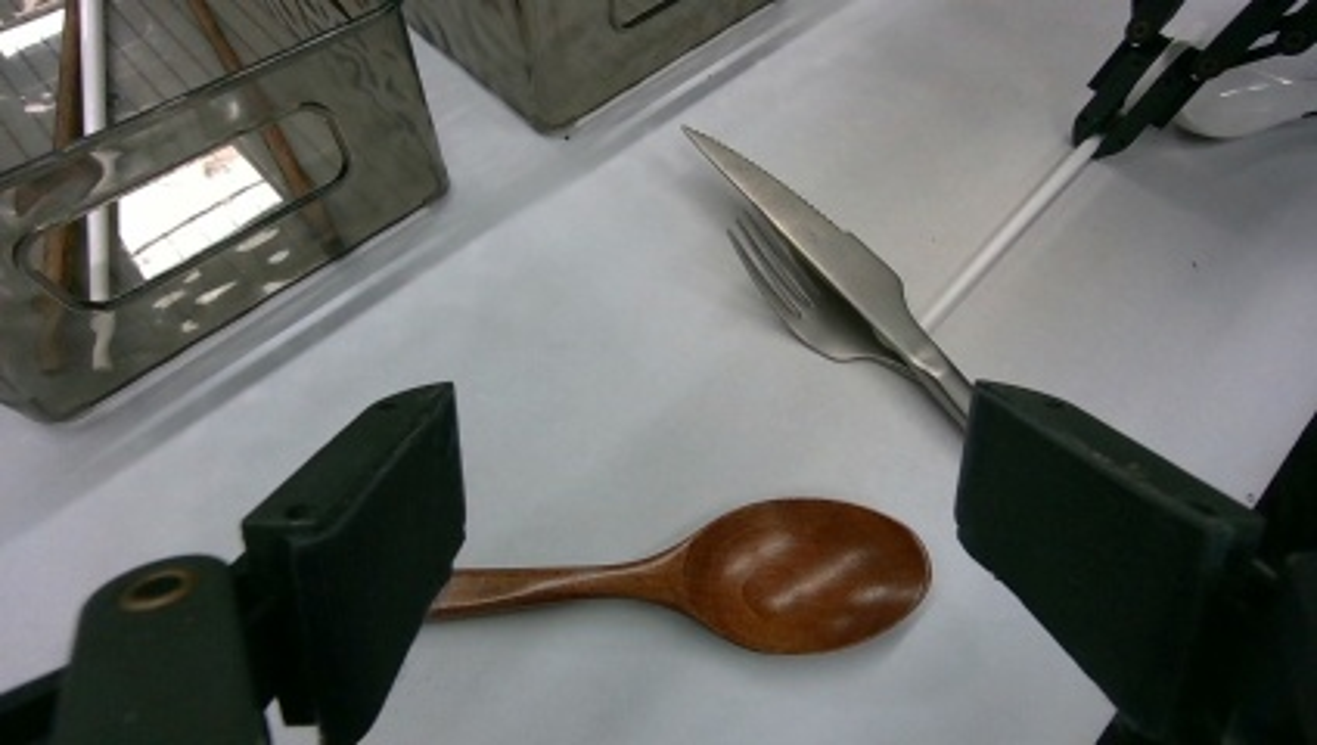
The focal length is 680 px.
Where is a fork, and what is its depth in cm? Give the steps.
Location: (821, 318)
Opposite edges: (792, 333), (832, 289)
Size in pixels = √((832 - 792)² + (333 - 289)²) = 59 px
True size ≈ 2.1 cm
Depth = focal length · true size / size in pixels = 680 · 2.1 / 59 = 24.2 cm
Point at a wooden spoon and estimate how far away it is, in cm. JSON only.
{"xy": [802, 572], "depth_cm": 18.4}
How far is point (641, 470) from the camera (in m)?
0.207
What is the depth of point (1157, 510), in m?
0.067
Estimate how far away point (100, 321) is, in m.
0.189
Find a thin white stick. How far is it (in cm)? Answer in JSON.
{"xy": [1066, 169], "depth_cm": 27.2}
